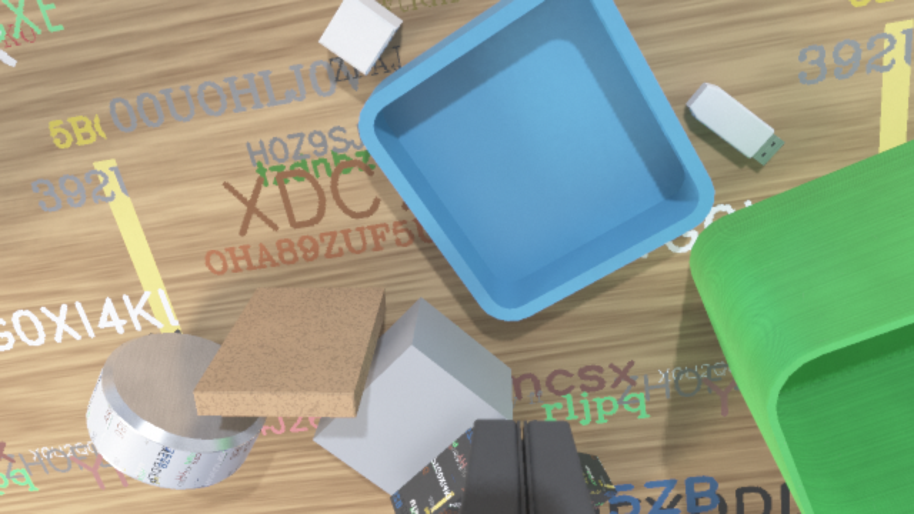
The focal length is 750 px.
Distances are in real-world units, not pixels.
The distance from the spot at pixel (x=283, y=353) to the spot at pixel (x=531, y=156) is 151mm.
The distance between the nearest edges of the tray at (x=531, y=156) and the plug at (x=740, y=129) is 8mm.
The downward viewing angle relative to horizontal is 65 deg.
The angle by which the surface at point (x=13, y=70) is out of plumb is 90 deg.
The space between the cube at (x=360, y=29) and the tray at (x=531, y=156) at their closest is 8mm.
